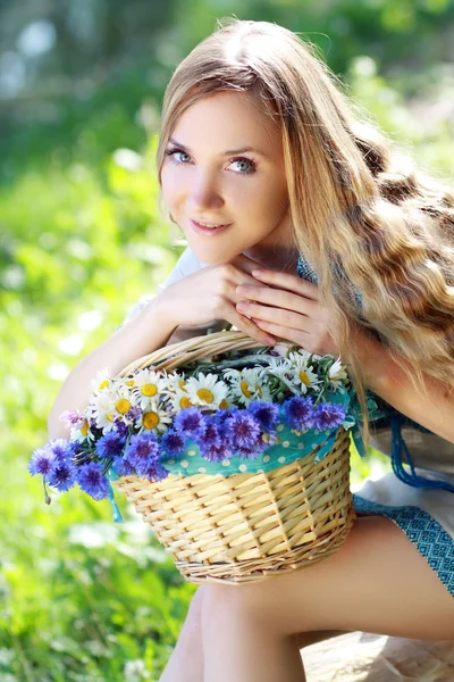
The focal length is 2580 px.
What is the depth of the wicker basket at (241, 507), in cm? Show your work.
Endpoints: (233, 332), (233, 583)
Physical size ~ 26.2 cm
Size in the image = 583 - 332 = 251 px
Depth = focal length * physical size / size in the image = 2580 * 26.2 / 251 = 269.3 cm
